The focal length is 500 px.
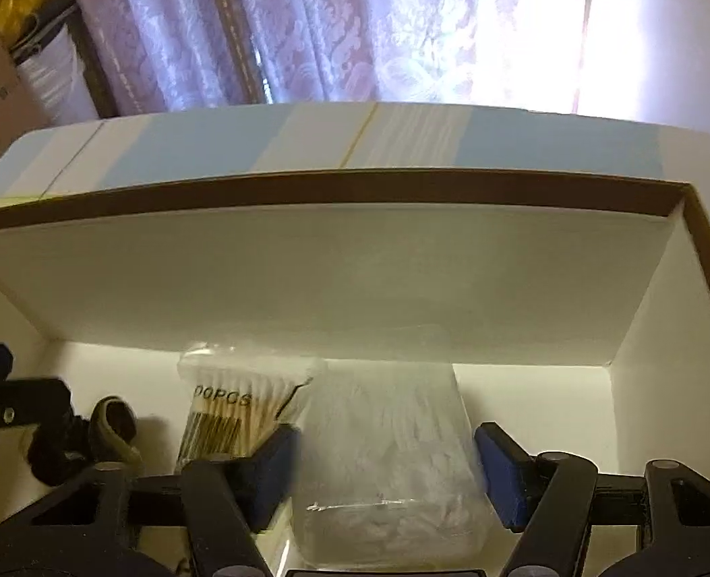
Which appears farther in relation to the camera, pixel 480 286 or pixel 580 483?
pixel 480 286

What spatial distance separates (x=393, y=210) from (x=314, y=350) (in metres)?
0.101

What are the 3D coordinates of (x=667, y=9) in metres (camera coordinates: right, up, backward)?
(0.404, 0.379, -0.498)

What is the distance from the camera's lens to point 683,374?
133 millimetres

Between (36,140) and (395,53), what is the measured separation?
970 mm

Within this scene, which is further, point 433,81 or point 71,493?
point 433,81

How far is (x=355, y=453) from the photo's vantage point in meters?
0.129

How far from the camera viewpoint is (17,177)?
0.432m

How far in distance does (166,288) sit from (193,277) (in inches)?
0.76

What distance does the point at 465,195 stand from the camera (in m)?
0.152

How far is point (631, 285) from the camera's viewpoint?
0.549 feet

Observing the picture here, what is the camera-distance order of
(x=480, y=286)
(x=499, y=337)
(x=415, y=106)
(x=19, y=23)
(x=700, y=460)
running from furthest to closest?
1. (x=19, y=23)
2. (x=415, y=106)
3. (x=499, y=337)
4. (x=480, y=286)
5. (x=700, y=460)

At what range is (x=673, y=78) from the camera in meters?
0.510

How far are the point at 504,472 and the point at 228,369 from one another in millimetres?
158

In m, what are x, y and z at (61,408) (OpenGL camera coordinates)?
(-0.131, -0.051, -0.192)

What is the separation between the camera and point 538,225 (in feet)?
0.505

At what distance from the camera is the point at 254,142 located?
376 mm
